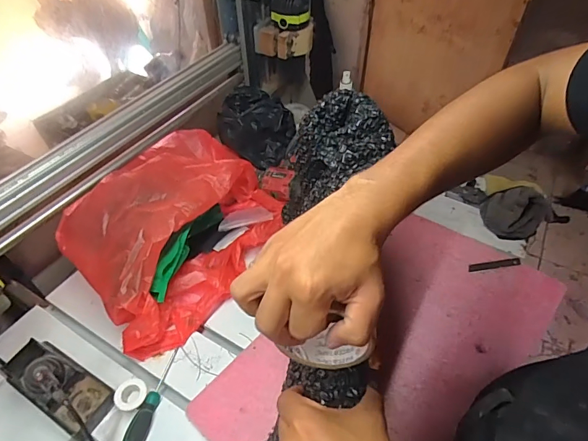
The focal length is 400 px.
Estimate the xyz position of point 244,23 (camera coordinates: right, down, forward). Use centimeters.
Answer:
(-9.9, -39.4, 80.2)

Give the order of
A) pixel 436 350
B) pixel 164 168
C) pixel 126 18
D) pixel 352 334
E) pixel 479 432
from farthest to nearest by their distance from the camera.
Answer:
1. pixel 126 18
2. pixel 164 168
3. pixel 436 350
4. pixel 479 432
5. pixel 352 334

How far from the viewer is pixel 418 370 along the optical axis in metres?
0.566

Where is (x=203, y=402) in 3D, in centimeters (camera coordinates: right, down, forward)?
(-12.8, 25.7, 56.7)

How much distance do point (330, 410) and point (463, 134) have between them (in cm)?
25.9

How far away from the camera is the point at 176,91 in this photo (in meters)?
0.763

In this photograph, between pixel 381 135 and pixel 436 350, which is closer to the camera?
pixel 381 135

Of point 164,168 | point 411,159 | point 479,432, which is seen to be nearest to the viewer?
point 411,159

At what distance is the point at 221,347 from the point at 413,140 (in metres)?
0.445

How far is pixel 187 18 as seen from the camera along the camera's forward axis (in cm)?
105.4

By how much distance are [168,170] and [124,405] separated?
0.364 meters

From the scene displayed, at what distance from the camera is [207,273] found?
67.7cm

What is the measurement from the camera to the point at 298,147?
1.757ft

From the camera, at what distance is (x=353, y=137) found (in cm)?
48.0

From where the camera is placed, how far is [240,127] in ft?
2.704

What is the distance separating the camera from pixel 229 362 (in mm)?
612

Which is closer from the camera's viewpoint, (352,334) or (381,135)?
(352,334)

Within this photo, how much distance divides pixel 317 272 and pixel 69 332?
0.536 metres

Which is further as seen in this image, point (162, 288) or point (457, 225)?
point (457, 225)

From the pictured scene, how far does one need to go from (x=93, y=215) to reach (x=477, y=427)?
60.5cm

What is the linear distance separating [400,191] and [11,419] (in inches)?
23.81

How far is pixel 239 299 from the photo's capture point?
31.5 cm

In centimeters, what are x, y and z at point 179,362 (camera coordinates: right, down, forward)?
(-17.6, 21.7, 61.5)
